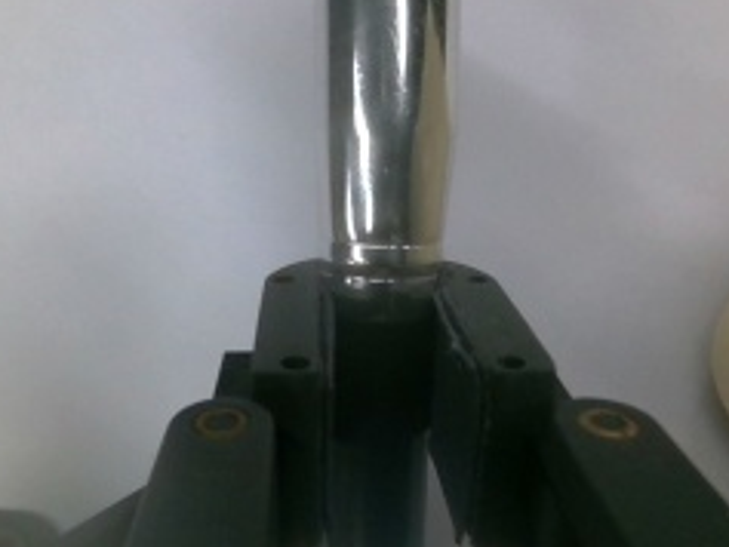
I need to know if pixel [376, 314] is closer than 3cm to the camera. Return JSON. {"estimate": false}
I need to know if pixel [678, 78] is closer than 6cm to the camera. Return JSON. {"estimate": false}
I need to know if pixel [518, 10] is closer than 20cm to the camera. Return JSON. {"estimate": true}
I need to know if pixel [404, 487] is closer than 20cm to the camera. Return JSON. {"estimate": true}
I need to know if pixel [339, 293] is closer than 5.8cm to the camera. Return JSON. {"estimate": false}
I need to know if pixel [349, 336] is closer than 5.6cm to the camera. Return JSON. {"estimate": false}
